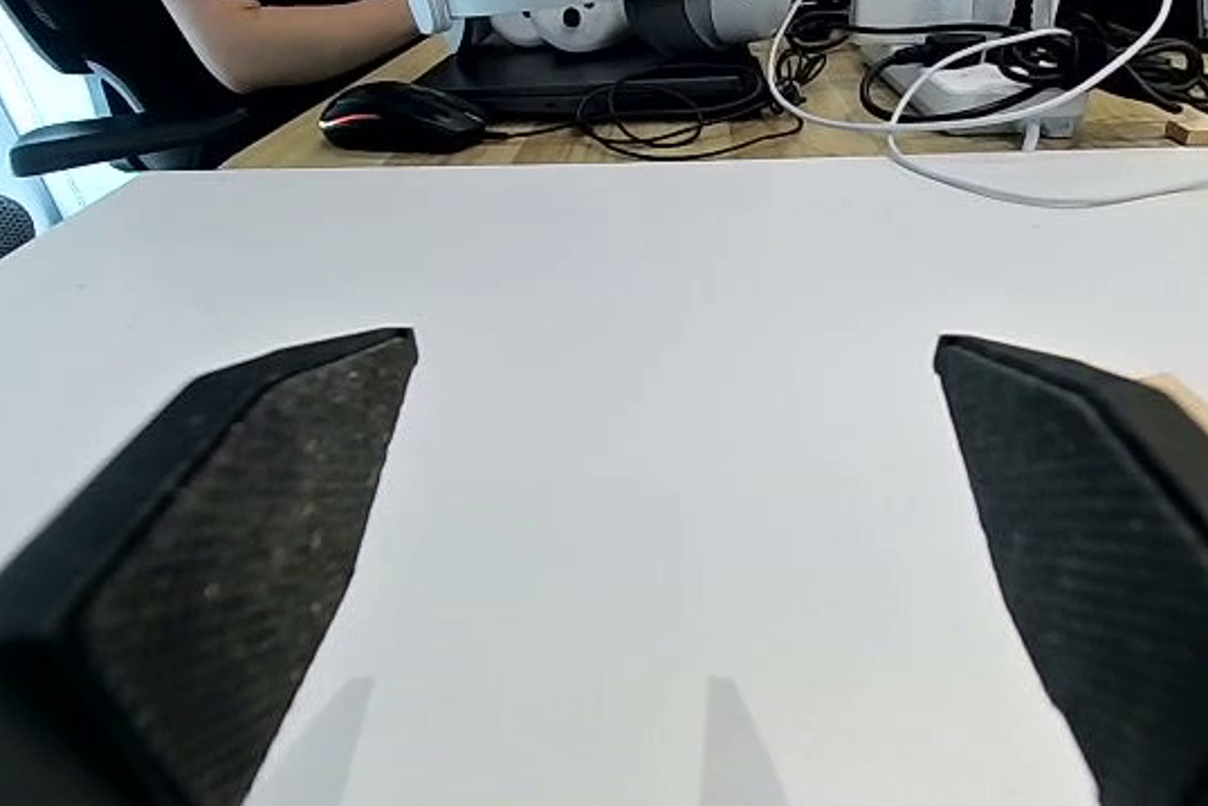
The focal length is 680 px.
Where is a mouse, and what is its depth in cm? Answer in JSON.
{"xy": [378, 117], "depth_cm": 47.1}
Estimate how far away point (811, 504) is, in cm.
19.2
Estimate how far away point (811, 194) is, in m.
0.372
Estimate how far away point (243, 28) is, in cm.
72.2
